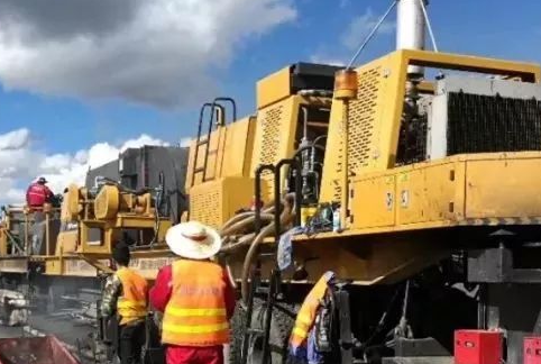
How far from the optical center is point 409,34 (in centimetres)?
745

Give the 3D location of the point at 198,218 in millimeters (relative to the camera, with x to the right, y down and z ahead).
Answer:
(-747, 381, 10008)

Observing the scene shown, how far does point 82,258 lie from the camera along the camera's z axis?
1462 centimetres

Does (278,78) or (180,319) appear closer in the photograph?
(180,319)

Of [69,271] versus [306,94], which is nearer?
[306,94]

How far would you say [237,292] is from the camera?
8.84 m

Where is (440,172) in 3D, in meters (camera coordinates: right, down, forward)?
(0.95, -0.05, 5.38)

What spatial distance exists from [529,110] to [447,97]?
2.59ft

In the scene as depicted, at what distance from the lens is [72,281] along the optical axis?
1693 cm

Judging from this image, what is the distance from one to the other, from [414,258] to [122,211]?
26.0 feet

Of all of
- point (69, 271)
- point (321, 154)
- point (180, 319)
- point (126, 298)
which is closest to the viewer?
point (180, 319)

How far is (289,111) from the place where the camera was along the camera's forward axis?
8.57 m

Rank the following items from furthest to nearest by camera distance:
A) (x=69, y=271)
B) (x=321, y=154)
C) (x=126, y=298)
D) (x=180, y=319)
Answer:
(x=69, y=271), (x=126, y=298), (x=321, y=154), (x=180, y=319)

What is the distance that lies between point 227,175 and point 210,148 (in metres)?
0.86

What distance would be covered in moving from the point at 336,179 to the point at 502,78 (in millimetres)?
1422

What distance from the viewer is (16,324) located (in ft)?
62.0

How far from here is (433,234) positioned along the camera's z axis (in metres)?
6.01

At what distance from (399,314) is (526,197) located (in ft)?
6.85

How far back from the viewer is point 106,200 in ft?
43.9

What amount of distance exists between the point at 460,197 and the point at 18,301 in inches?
593

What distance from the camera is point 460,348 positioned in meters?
5.59

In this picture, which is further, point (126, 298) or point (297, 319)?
point (126, 298)

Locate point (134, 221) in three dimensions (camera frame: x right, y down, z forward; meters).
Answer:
(-1.91, 0.56, 13.57)
